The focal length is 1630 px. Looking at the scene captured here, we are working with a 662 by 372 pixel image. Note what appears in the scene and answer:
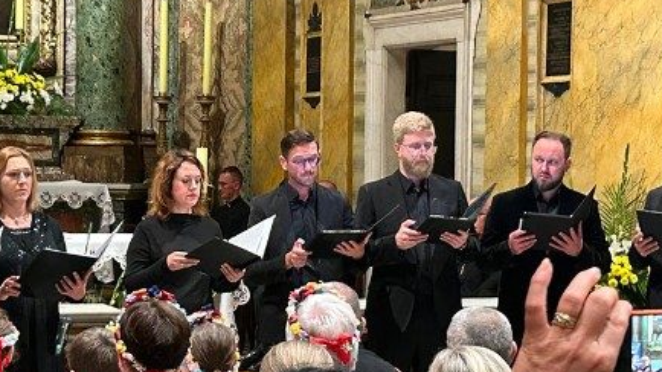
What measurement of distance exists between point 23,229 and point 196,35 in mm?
7849

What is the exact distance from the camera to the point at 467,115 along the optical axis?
12.4 meters

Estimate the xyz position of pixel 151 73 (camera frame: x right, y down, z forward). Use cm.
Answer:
(-157, -99, 1434)

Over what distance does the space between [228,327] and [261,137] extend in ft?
32.4

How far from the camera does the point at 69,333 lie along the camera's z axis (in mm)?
8061

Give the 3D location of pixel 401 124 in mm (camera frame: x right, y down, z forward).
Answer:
(325, -283, 7525)

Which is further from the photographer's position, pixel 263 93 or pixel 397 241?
pixel 263 93

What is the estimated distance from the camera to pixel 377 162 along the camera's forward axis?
13.5 m

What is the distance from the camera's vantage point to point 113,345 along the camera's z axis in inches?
182

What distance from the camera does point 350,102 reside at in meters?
13.8

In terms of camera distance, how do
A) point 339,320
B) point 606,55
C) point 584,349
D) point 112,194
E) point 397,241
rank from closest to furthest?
point 584,349 < point 339,320 < point 397,241 < point 606,55 < point 112,194

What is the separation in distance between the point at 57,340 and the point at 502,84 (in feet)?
18.0

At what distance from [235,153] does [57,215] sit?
263 cm

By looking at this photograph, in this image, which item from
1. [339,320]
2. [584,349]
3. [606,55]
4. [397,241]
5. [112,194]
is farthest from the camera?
[112,194]

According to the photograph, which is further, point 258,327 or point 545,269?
point 258,327

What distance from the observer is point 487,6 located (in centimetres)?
1220

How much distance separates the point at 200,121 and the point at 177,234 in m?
7.63

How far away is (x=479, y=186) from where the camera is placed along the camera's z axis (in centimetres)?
1215

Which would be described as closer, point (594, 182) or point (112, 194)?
point (594, 182)

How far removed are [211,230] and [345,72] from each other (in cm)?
684

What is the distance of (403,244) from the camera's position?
720 cm

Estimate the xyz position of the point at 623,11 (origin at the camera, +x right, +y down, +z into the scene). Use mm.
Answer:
(1916, -1145, 10831)

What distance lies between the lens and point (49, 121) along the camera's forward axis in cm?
1348
